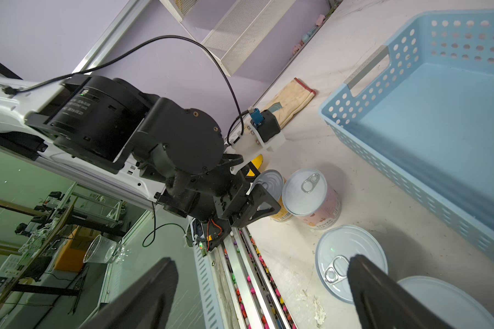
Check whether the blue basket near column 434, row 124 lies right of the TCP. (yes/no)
Yes.
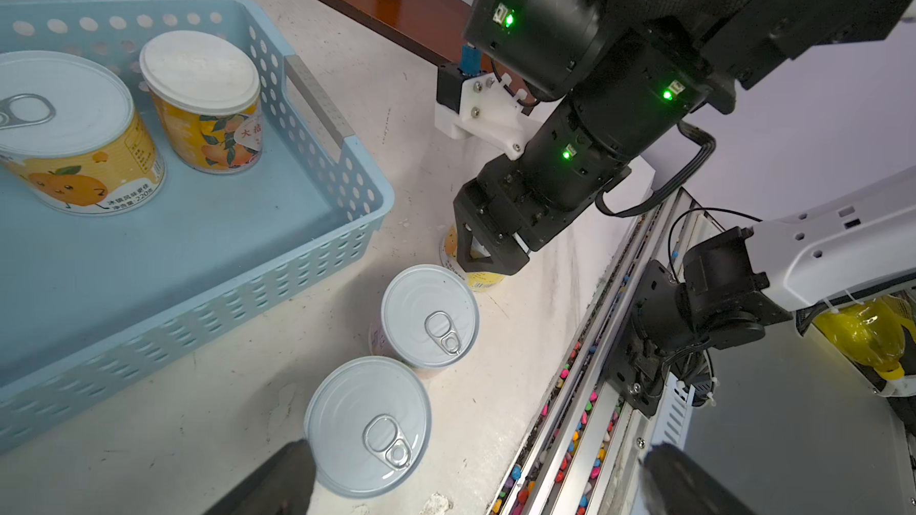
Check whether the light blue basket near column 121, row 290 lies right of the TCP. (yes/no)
No.
